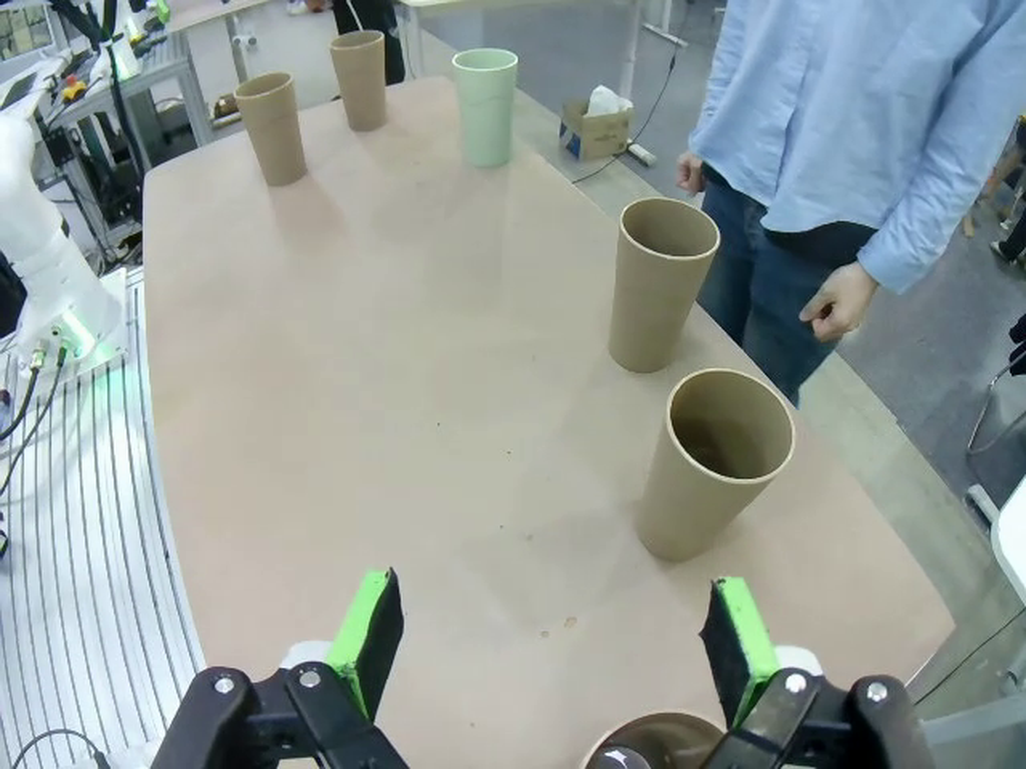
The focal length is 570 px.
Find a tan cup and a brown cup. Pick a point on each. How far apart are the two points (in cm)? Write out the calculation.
Tan cup: pixel (661, 295), depth ≈ 47.0 cm
Brown cup: pixel (265, 100), depth ≈ 64.6 cm
Gap in the image plane ≈ 56.0 cm
Depth gap = 64.6 − 47.0 = 17.6 cm
Total distance = √(gap in the image plane² + depth gap²) = √(56.0² + 17.6²) = 58.7 cm
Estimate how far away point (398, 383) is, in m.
0.556
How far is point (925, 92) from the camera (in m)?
0.443
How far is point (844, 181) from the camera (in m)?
0.579
